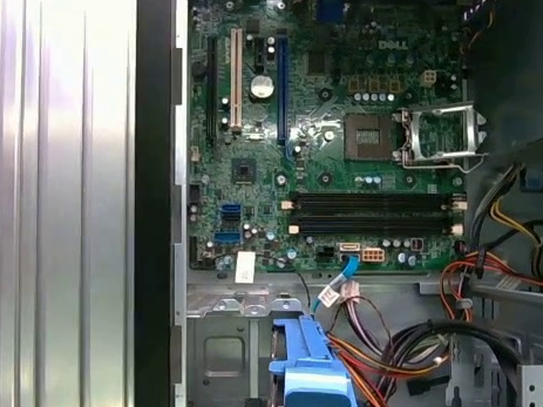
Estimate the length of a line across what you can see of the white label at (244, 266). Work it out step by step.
Physical size ≈ 2.5 cm
Edge pixels: (243, 283), (246, 251)
Size in pixels = √((246 − 243)² + (283 − 251)²) = 32 px
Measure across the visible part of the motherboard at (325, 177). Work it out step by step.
Physical size ≈ 22.6 cm
Edge pixels: (325, 270), (327, 17)
Size in pixels = √((327 − 325)² + (270 − 17)²) = 253 px
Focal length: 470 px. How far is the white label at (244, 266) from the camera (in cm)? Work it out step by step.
Distance from the camera = focal length × physical size ÷ size in pixels = 470 × 2.5 ÷ 32 = 36.7 cm
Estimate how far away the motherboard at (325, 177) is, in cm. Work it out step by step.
Distance from the camera = focal length × physical size ÷ size in pixels = 470 × 22.6 ÷ 253 = 42.0 cm
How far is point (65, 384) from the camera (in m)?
0.414
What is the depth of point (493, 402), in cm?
36.3
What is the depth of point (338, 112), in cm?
41.0
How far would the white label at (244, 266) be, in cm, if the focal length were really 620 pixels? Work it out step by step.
Distance from the camera = focal length × physical size ÷ size in pixels = 620 × 2.5 ÷ 32 = 48.4 cm
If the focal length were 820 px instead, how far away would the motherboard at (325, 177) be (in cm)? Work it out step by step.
Distance from the camera = focal length × physical size ÷ size in pixels = 820 × 22.6 ÷ 253 = 73.2 cm
